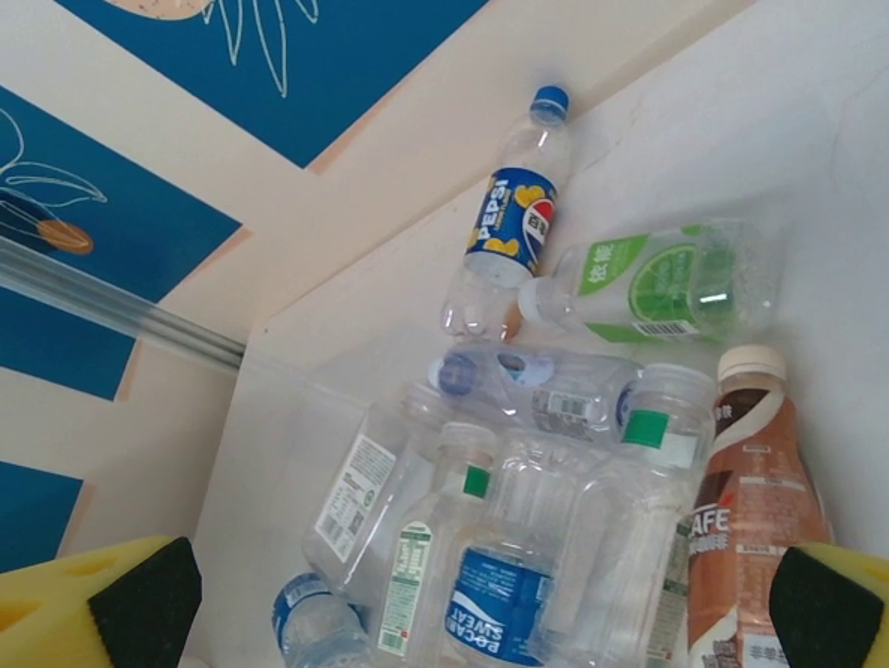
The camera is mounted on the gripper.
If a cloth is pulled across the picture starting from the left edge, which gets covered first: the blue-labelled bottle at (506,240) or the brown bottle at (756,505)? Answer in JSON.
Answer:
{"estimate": "the blue-labelled bottle"}
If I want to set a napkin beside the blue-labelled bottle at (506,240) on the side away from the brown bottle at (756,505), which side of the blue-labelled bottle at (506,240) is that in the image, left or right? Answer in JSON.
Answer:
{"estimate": "left"}
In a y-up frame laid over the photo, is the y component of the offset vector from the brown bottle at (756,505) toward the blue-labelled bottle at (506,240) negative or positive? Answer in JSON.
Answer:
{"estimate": "positive"}
